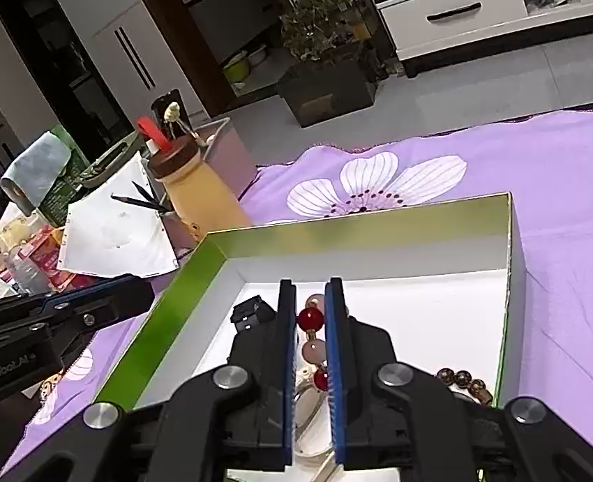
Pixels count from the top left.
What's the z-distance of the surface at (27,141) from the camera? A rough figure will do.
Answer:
318 cm
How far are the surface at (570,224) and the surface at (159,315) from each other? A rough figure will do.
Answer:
35 cm
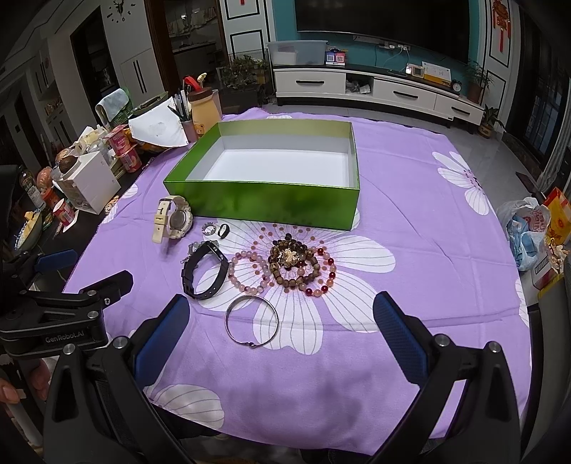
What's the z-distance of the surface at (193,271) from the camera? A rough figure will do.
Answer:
27 cm
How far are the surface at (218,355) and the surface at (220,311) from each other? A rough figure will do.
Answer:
5 cm
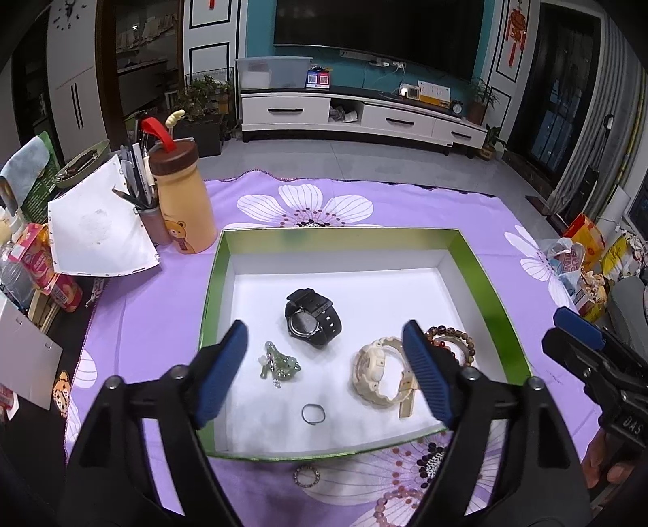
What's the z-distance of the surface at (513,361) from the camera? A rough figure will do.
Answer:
17 cm
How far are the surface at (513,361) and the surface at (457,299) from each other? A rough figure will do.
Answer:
12 cm
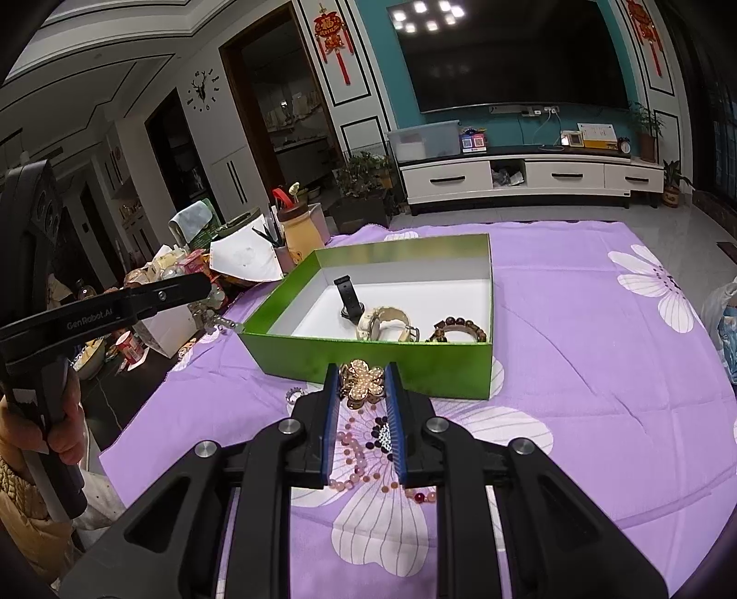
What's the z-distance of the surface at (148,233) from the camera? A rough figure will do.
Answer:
301 cm
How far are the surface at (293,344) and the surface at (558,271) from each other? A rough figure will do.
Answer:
38 cm
